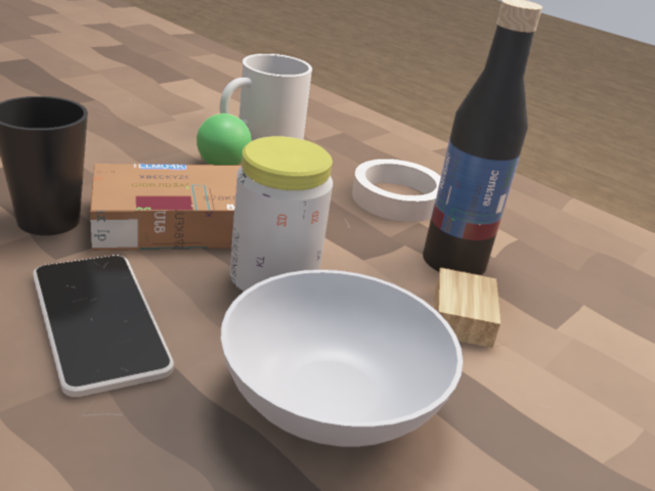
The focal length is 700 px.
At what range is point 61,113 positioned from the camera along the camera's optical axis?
59.9 centimetres

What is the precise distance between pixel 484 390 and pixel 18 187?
0.40 metres

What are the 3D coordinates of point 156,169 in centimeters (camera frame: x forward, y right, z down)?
(64.2, -15.7, -7.0)

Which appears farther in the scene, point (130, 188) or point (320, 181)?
point (130, 188)

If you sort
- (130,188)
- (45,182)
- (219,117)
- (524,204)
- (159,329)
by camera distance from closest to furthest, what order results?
(159,329), (45,182), (130,188), (219,117), (524,204)

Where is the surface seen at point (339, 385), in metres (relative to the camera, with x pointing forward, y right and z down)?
(0.478, 0.008, 0.095)

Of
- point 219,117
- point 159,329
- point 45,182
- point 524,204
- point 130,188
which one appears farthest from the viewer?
point 524,204

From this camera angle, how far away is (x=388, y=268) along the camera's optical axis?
62.2 centimetres

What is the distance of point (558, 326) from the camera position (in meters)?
0.58

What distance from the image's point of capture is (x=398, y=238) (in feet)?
2.20

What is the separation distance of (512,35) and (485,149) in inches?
3.50

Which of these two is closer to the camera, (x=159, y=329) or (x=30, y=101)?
(x=159, y=329)

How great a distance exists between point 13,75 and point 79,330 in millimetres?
556

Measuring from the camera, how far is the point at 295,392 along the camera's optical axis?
46.6cm

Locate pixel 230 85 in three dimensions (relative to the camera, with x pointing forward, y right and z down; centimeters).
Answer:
(76.9, -10.6, -17.5)

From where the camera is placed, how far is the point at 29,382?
44.9 centimetres

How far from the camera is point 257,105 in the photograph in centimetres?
79.1

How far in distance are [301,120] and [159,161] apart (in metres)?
0.17

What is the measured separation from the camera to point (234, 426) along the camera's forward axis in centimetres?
43.9

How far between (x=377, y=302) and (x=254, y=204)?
0.376ft

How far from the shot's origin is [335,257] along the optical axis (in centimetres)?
62.6

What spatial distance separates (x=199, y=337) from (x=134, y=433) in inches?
3.91
